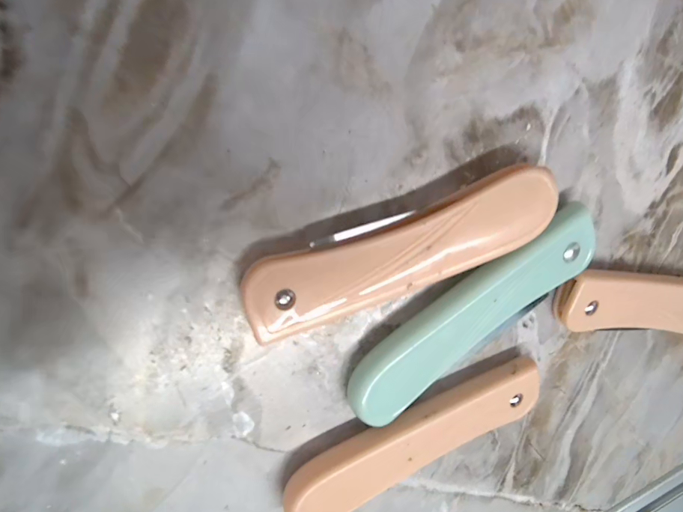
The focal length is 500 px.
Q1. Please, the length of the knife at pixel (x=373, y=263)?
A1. ~9.7 centimeters

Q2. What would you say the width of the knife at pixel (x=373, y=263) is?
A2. ~2.1 centimeters

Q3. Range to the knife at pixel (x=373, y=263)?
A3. ~13.9 centimeters

